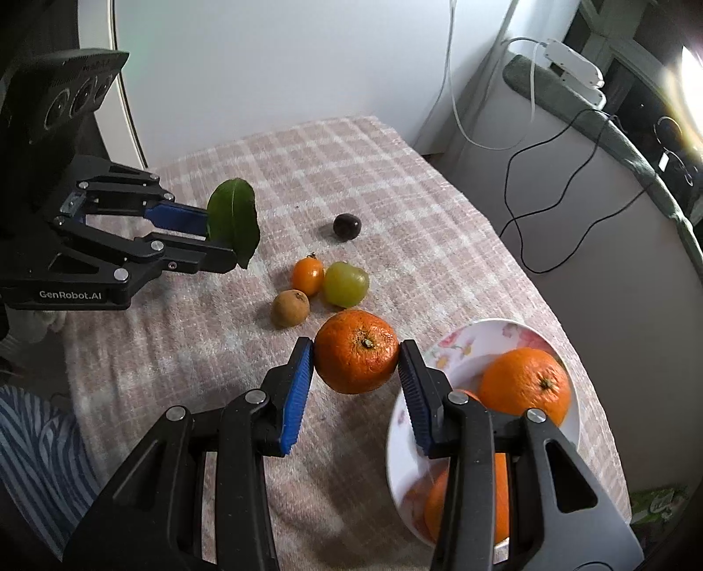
Prompt: For the small dark fruit at (347, 225), the stationary target, which direction must the flowered white plate at (465, 353) be moved horizontally in the image?
A. right
B. left
Response: B

Prompt: From what you can see, is the small dark fruit at (347, 225) too wide to fit between fingers opened to 1 cm?
A. No
B. Yes
Response: B

Prompt: The flowered white plate at (465, 353) remains still. In the picture, must the small dark fruit at (347, 225) travel down or up to get to it?
A. down
B. up
Response: A

